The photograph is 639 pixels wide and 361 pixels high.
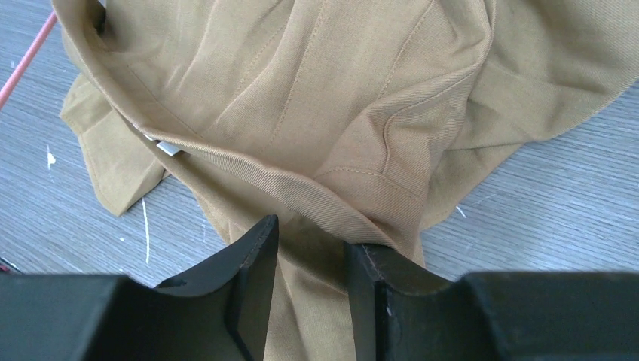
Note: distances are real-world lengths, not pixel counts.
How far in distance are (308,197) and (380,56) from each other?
0.269 feet

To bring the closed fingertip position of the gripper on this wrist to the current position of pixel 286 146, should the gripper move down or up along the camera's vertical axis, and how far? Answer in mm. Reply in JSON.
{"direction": "up", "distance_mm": 38}

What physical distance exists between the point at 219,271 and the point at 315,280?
92mm

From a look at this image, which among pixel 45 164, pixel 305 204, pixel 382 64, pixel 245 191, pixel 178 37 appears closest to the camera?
pixel 305 204

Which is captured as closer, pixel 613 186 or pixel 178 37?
pixel 613 186

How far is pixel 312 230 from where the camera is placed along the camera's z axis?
151 mm

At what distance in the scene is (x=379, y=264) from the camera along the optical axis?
0.294 ft

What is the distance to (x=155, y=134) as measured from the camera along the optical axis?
0.169m

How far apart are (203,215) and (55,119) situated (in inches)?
7.31

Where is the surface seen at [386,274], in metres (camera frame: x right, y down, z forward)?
(0.018, 0.023, 0.082)

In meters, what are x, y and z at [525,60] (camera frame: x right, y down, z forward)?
(0.107, -0.063, 0.164)

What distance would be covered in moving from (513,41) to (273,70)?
0.403ft

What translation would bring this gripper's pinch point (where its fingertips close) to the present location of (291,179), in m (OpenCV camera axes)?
(-0.005, -0.020, -0.032)

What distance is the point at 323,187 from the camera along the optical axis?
0.115 metres

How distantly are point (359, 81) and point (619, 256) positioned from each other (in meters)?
0.153

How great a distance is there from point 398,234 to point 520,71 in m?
0.114

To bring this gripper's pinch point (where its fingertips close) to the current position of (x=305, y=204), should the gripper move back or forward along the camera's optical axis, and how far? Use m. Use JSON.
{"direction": "back", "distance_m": 0.032}

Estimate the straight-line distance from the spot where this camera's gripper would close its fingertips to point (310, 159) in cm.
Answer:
3.5

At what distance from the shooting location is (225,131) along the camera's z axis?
178 millimetres

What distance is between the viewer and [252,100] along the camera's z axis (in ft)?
0.557

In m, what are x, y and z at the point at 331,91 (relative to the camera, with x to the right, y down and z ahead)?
(0.008, -0.047, 0.163)

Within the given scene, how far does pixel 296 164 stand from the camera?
6.59 inches

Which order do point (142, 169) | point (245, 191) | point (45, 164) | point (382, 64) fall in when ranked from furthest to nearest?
point (45, 164), point (142, 169), point (245, 191), point (382, 64)

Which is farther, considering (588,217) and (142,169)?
(142,169)

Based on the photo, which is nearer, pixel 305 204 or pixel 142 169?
pixel 305 204

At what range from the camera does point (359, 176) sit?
0.123 meters

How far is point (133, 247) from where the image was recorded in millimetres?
247
